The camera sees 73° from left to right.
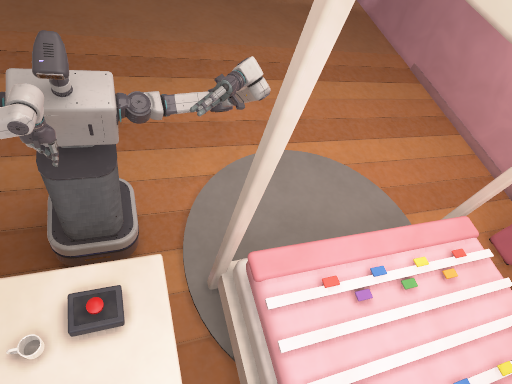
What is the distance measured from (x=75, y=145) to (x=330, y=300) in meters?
1.362

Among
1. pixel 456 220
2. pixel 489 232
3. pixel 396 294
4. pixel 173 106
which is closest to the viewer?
pixel 173 106

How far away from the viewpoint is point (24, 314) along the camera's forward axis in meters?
1.219

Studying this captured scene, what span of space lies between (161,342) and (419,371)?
1.198 metres

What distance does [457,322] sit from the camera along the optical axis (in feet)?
5.982

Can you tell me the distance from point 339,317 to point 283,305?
289 mm

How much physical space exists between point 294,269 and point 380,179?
5.869ft

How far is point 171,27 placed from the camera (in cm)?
371.2

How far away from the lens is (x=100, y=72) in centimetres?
131.1

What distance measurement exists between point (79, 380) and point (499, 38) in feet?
14.293

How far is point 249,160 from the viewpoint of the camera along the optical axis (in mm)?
2873

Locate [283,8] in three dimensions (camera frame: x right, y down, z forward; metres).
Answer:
(0.364, -2.426, 4.587)

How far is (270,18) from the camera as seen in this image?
14.276ft

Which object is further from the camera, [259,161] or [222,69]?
[222,69]

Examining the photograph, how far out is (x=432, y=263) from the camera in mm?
1985

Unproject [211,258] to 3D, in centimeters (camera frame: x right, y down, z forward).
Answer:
(-29.5, 44.0, 229.7)

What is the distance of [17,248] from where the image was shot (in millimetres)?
2050

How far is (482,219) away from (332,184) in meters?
1.502

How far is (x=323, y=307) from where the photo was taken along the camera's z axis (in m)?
1.683

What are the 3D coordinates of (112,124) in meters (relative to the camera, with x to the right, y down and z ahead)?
(-0.563, -0.265, 1.362)

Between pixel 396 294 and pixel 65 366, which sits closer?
pixel 65 366

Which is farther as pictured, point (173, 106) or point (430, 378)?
point (430, 378)

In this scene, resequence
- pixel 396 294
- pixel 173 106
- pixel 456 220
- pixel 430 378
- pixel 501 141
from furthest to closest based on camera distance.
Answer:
pixel 501 141, pixel 456 220, pixel 396 294, pixel 430 378, pixel 173 106
